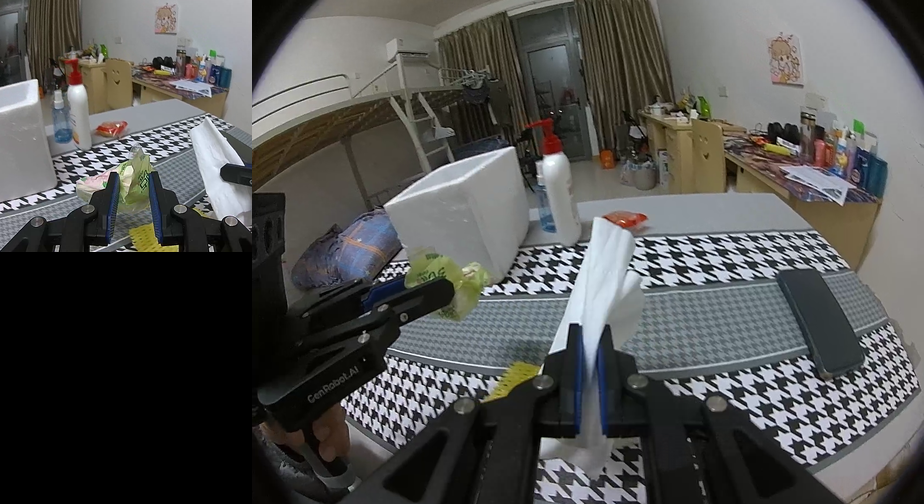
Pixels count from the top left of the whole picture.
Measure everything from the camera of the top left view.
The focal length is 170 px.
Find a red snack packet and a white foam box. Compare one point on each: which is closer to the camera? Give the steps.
Red snack packet: pixel (111, 129), depth ~ 42.3 cm
White foam box: pixel (0, 139), depth ~ 18.0 cm
Depths: 18.0 < 42.3
Closer: white foam box
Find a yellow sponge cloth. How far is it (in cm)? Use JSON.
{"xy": [154, 247], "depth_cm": 17.4}
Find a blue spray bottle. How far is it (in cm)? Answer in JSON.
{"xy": [62, 120], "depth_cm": 37.2}
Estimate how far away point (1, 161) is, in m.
0.192
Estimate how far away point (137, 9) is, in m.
1.612
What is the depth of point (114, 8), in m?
1.952
